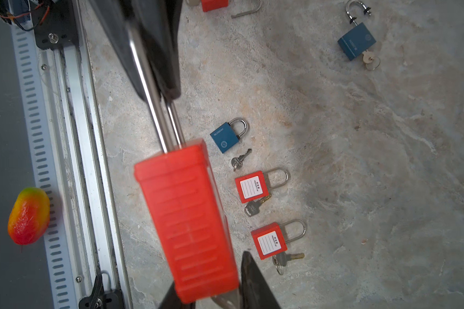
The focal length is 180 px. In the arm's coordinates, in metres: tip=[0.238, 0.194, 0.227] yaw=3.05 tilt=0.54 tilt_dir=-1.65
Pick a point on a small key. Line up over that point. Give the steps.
Small key: at (237, 160)
Where the gripper would land: (214, 201)
Gap right in the picture ~ 0.040 m
Gap up in the picture ~ 0.066 m
Picture right, in the arm's axes = (cos(yaw), sin(yaw)) = (cos(3.05), sin(3.05)) = (-0.996, 0.091)
Picture up, in the arm's axes = (-sin(yaw), cos(yaw)) = (-0.091, -0.996)
Move = gap right * picture right + gap up * picture up = 0.040 * (-0.996, 0.091) + 0.066 * (-0.091, -0.996) = (-0.046, -0.062) m
New position = tip + move = (0.238, 0.194) + (-0.046, -0.062) = (0.192, 0.132) m
Distance to move = sqrt((-0.046)**2 + (-0.062)**2) = 0.077 m
Lined up to begin with (within 0.02 m)? 0.077 >= 0.02, so no
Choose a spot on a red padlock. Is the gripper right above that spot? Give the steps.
Red padlock: at (253, 188)
Where the gripper would land: (214, 201)
Gap right in the picture ~ 0.064 m
Gap up in the picture ~ 0.022 m
Picture right, in the arm's axes = (cos(yaw), sin(yaw)) = (cos(3.05), sin(3.05)) = (-0.996, 0.091)
Picture up, in the arm's axes = (-sin(yaw), cos(yaw)) = (-0.091, -0.996)
Move = gap right * picture right + gap up * picture up = 0.064 * (-0.996, 0.091) + 0.022 * (-0.091, -0.996) = (-0.066, -0.016) m
New position = tip + move = (0.238, 0.194) + (-0.066, -0.016) = (0.172, 0.178) m
Distance to move = sqrt((-0.066)**2 + (-0.016)**2) = 0.068 m
Lined up (within 0.02 m)? 0.068 >= 0.02, so no
